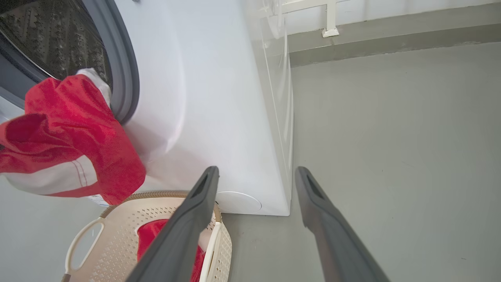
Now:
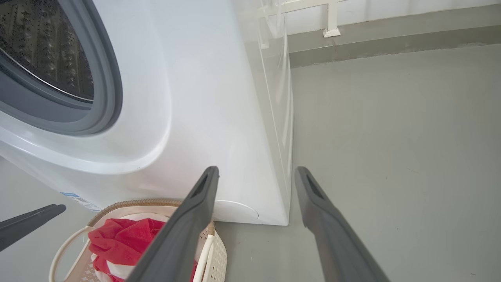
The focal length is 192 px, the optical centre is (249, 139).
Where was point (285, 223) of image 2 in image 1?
[287, 213]
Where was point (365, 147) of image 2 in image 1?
[362, 142]
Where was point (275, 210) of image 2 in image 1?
[278, 200]
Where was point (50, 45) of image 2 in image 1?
[61, 46]
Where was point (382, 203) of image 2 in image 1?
[379, 195]
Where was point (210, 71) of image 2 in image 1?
[222, 70]
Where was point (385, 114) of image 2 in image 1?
[382, 111]
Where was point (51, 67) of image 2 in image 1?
[62, 67]
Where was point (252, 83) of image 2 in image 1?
[259, 81]
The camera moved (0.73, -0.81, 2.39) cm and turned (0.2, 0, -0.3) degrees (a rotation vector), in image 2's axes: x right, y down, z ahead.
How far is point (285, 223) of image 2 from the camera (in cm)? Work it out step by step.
In image 1: (287, 213)
Lens distortion: small
Without the rotation = (287, 213) rotated by (-0.2, 0, 0.3) degrees = (287, 214)
Shift in y = 214 - 223 = -9 px, too small to triangulate
Depth by eye ≈ 39.4 cm
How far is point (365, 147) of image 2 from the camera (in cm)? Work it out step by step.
In image 1: (362, 142)
Lens distortion: small
Without the rotation = (362, 142) rotated by (-0.2, 0, 0.3) degrees = (362, 143)
Shift in y = 143 - 147 = -4 px, too small to triangulate
Depth by eye ≈ 50.5 cm
